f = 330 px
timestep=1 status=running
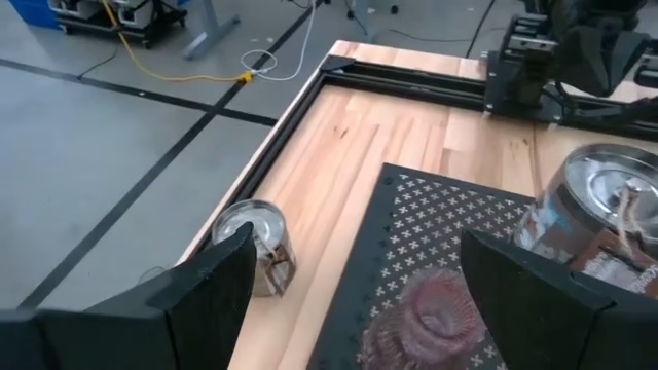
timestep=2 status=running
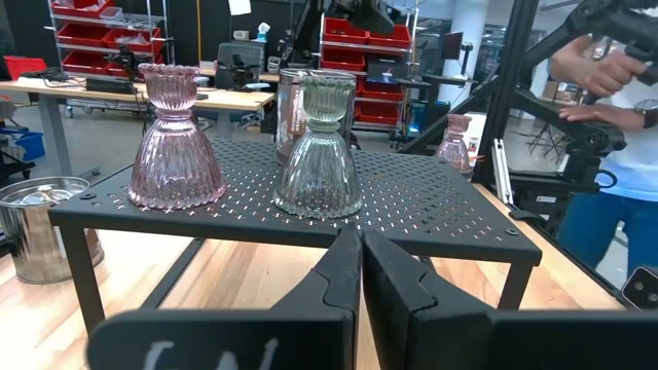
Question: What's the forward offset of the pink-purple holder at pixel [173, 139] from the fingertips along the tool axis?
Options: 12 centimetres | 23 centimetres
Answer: 12 centimetres

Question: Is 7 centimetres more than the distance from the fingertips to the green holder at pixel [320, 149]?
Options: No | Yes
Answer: No

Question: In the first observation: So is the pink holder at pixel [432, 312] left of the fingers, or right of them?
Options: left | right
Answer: right

